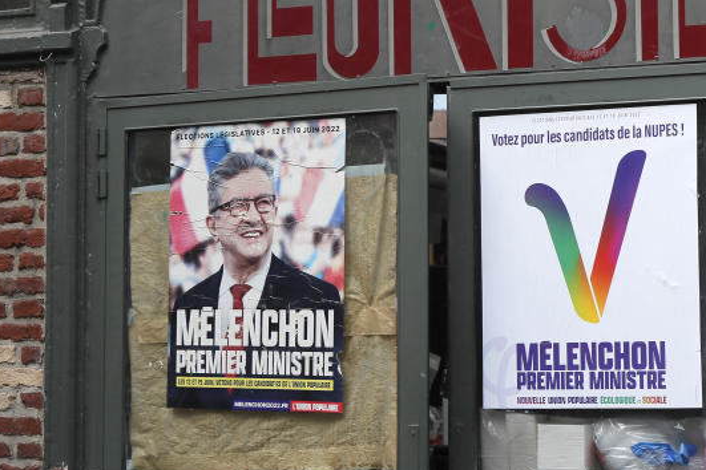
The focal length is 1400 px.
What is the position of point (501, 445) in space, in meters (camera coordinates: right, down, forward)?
(0.58, 0.83, 5.45)

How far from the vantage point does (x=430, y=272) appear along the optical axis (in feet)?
19.1

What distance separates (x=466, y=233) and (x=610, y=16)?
3.34ft

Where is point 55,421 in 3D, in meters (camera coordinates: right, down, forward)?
(-1.28, 0.81, 6.12)

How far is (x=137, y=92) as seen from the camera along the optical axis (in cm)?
608

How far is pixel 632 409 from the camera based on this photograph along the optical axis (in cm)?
525

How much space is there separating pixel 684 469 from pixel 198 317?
6.75ft

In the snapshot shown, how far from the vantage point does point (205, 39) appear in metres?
5.99

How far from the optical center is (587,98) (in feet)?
17.6

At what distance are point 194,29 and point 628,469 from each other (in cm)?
258

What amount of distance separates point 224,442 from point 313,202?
1.06 metres

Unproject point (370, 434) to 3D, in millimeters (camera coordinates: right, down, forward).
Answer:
(69, 788, 5504)

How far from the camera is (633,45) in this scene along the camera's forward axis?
5.34 metres

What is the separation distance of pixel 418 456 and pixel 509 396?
43 centimetres

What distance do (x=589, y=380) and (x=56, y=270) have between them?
238cm

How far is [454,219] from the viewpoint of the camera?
5.52 meters

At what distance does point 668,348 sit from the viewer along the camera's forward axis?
521cm

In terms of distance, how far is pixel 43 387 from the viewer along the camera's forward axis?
20.3 feet
